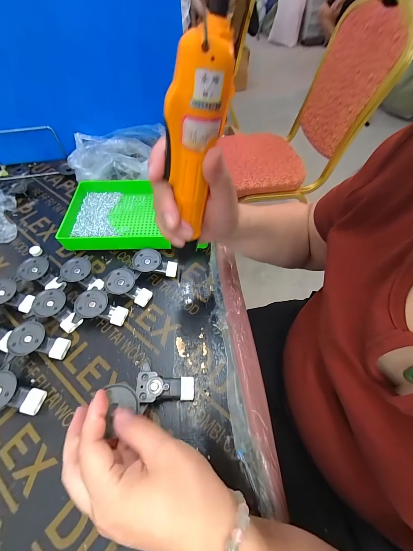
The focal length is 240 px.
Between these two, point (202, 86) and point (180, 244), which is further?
point (180, 244)

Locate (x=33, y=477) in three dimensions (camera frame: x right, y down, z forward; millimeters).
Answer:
(-181, 211, 253)

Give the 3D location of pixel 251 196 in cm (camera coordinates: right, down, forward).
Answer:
(18.1, -31.8, 98.3)

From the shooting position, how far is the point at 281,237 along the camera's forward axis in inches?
13.87

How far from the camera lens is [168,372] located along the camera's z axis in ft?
1.012

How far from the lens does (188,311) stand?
0.357 m

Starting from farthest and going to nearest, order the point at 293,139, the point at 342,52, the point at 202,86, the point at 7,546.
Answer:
the point at 293,139
the point at 342,52
the point at 7,546
the point at 202,86

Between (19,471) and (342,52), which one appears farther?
(342,52)

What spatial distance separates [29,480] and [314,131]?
1308 millimetres

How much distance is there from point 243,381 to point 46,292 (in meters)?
0.294

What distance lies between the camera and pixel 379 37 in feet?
2.457

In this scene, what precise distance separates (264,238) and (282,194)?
0.750m

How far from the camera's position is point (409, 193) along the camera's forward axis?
0.209m

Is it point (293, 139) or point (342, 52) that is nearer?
point (342, 52)

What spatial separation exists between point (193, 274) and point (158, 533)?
28.9 centimetres

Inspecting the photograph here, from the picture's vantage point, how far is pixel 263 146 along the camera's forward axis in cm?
107.3

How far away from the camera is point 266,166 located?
100.0 centimetres

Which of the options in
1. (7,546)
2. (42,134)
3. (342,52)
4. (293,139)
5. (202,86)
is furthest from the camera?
(293,139)

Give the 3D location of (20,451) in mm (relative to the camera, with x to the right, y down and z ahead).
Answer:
(-203, 193, 266)

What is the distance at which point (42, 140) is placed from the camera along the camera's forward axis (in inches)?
21.11

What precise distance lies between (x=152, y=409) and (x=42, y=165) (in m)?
0.592

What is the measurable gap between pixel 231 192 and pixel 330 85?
3.532 feet

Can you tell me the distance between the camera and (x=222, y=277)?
14.99 inches
